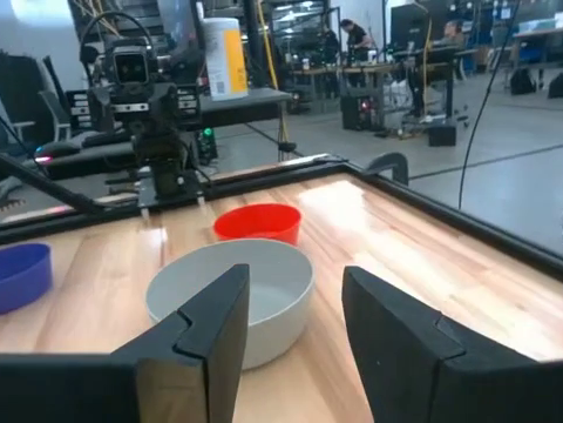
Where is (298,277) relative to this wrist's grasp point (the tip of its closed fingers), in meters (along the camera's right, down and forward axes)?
(0.010, 0.047, 0.272)

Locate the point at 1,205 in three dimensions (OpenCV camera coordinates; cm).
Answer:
(-236.5, -5.4, 310.0)

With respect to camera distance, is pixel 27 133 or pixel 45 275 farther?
pixel 27 133

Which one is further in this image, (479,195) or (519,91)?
(519,91)

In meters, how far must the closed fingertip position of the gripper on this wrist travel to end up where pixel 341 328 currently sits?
0.27

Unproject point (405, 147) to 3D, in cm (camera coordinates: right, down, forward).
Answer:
(123.8, -64.1, 387.1)

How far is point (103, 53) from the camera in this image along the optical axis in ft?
1.80

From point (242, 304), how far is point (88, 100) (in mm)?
524

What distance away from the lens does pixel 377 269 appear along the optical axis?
0.45m

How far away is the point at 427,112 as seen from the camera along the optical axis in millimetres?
4324

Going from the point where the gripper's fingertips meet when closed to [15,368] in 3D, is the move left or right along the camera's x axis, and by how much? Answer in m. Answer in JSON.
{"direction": "left", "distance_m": 0.030}

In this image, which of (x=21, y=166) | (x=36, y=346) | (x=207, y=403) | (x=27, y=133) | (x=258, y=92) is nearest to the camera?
(x=207, y=403)

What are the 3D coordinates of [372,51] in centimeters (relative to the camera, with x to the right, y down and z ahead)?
(104.3, -184.5, 442.1)

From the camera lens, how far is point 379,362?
81 millimetres

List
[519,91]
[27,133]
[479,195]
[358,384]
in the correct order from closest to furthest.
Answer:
[358,384]
[479,195]
[27,133]
[519,91]

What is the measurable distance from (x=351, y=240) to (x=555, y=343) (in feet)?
0.82

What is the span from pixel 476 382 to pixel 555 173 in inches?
140.84

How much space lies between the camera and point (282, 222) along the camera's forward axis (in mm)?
546

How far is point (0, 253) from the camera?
1.652ft

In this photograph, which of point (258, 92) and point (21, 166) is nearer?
point (21, 166)

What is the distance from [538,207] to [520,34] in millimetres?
3760

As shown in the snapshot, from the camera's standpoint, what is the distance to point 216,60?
1017 millimetres

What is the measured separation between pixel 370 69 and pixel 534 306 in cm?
404.1

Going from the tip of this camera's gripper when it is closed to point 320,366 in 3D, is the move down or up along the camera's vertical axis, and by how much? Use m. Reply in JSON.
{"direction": "down", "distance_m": 0.110}

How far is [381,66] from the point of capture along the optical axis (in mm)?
3986

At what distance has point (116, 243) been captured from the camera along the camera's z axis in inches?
23.29

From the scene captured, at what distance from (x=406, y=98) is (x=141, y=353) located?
4686mm
